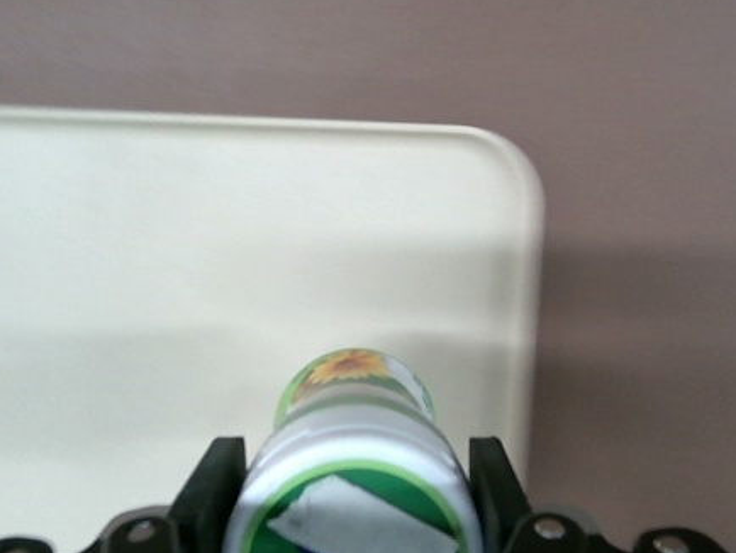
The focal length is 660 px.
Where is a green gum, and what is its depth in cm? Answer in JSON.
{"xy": [348, 508], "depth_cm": 13.1}
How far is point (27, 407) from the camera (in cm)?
29.7
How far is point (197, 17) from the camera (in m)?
0.279
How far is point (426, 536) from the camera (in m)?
0.131
